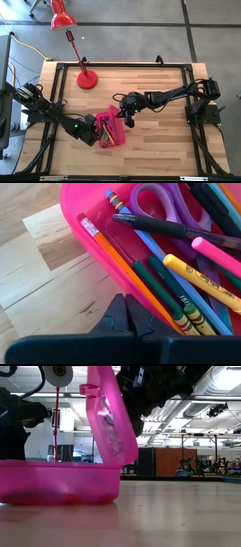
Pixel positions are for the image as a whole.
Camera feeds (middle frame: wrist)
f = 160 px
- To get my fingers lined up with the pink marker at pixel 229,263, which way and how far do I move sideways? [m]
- My estimate is 0.068m to the right.
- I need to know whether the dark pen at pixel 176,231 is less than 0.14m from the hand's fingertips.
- Yes.
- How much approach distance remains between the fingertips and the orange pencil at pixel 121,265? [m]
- 0.008m from the fingertips.
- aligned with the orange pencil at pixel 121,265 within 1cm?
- No.
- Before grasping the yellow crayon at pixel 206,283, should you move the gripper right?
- Yes.
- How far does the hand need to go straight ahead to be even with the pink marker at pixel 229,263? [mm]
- Roughly 7mm ahead of the tips.
